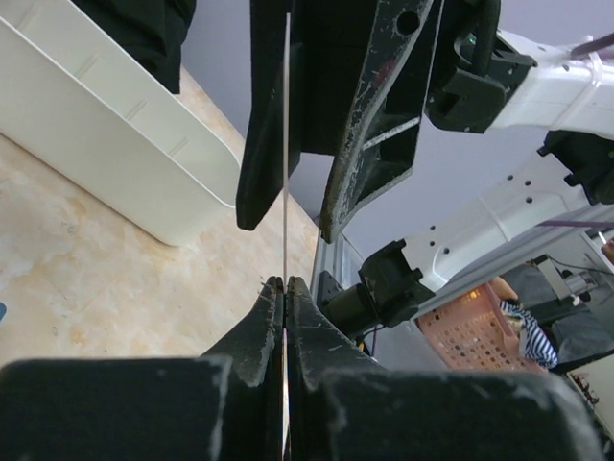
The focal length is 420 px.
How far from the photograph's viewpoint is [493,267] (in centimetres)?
89.3

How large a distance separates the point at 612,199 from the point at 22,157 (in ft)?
1.77

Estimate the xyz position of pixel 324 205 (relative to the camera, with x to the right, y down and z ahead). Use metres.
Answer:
(0.006, -0.008, 0.136)

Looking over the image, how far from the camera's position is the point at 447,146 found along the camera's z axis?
792 mm

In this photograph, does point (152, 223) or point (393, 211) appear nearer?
point (152, 223)

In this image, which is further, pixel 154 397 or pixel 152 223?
pixel 152 223

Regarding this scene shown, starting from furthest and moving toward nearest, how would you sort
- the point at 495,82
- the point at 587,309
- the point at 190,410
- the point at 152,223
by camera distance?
the point at 587,309 > the point at 152,223 > the point at 495,82 > the point at 190,410

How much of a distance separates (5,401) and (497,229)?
1.634 ft

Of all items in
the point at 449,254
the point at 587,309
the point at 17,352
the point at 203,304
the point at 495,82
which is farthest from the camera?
the point at 587,309

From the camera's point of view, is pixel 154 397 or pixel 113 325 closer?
pixel 154 397

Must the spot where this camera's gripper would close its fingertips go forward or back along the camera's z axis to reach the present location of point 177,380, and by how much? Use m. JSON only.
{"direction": "back", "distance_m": 0.117}

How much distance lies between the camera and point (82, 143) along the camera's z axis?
31.0 centimetres

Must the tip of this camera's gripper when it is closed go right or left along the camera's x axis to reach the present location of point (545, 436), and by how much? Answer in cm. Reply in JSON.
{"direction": "right", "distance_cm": 2.5}

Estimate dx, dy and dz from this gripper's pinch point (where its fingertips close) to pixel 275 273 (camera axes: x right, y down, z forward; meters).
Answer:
(-0.035, 0.038, 0.406)

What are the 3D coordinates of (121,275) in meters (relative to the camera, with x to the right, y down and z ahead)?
(-0.151, 0.036, 0.328)

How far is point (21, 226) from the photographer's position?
27.6 cm

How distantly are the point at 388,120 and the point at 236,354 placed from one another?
5.16 inches

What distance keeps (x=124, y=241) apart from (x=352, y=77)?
25.6 centimetres

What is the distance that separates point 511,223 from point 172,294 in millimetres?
366

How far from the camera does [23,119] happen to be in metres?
0.29

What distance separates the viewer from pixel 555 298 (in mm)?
1040

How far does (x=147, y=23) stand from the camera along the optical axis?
19.04 inches

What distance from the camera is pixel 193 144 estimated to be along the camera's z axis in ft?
1.40

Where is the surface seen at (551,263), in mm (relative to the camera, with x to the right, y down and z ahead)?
(580, 79, 1011)

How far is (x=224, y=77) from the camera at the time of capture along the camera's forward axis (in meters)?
0.74

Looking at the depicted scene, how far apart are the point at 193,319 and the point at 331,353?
12.48 inches

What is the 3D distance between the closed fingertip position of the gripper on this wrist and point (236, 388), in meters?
0.11
